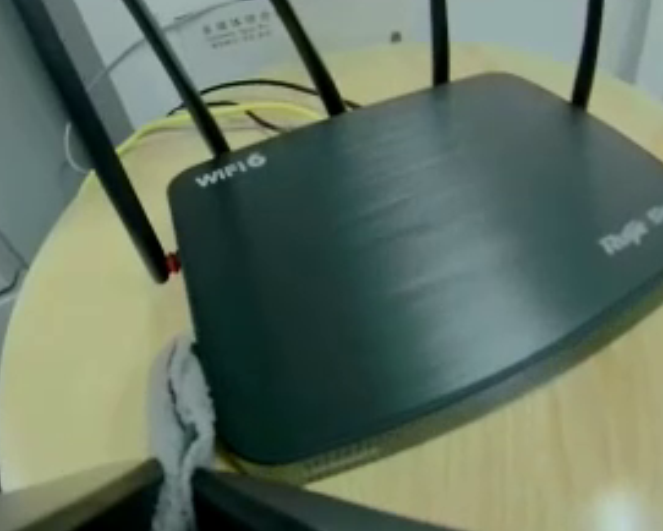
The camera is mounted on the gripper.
[INFO] estimated depth of the spot at pixel [135, 236]: 15.8 centimeters.
[INFO] nearest to cam (the spot at pixel [72, 81]|the spot at pixel [23, 517]): The spot at pixel [23, 517].
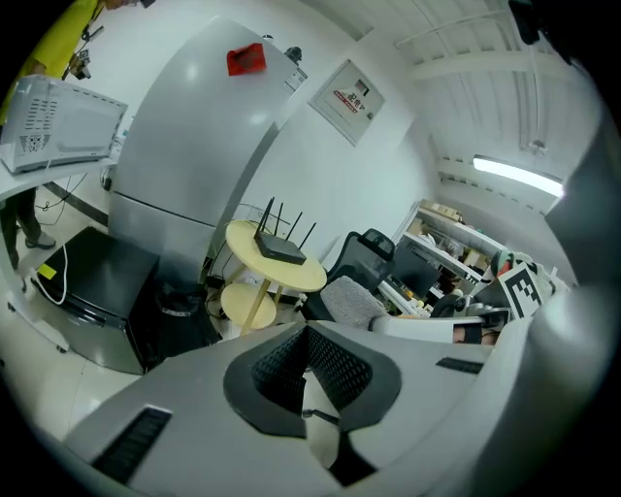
[INFO] estimated depth of the router at [281, 249]: 67.6 centimeters.
[INFO] nearest to cam (the spot at pixel [259, 124]|the spot at pixel [326, 237]): The spot at pixel [259, 124].
